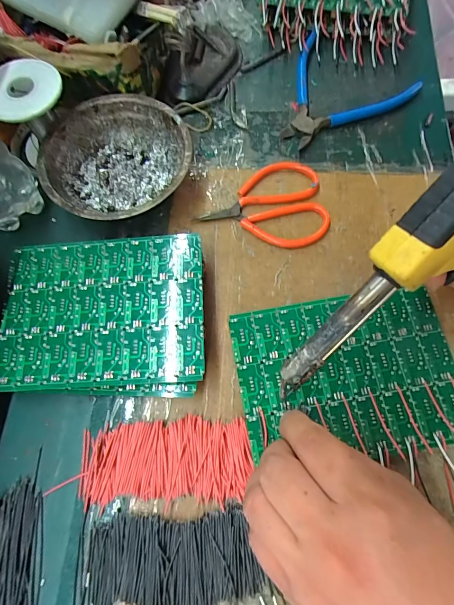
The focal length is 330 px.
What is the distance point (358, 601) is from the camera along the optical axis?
0.136 meters

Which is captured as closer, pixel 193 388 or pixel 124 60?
pixel 193 388

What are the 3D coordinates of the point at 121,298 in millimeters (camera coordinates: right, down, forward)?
(-80, -3, 254)

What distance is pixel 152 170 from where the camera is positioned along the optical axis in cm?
32.0

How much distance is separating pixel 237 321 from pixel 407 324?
0.127 m

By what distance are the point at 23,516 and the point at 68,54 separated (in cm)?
37.3

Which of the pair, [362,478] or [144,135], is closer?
[362,478]

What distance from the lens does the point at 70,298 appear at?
0.257 meters

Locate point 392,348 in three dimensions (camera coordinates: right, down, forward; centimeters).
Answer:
(12.1, 3.4, 24.5)

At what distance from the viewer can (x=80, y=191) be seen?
0.305 meters

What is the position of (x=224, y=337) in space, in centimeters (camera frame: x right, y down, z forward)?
(-0.2, 2.8, 26.7)

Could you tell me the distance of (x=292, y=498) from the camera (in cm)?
16.0

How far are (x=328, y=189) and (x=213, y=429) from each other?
232 mm

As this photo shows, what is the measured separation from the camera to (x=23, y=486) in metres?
0.239

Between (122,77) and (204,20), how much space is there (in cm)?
14.6

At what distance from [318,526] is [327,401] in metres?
0.097

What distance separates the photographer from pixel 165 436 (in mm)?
238

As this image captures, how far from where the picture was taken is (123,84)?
308 millimetres

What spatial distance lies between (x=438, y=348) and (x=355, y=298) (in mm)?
103

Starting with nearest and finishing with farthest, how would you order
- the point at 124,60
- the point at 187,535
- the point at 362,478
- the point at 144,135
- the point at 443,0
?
the point at 362,478, the point at 187,535, the point at 124,60, the point at 144,135, the point at 443,0

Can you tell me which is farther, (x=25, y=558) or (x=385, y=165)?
(x=385, y=165)

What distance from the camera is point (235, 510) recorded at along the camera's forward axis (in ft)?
0.736

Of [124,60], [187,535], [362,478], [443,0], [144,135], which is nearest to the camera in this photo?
[362,478]
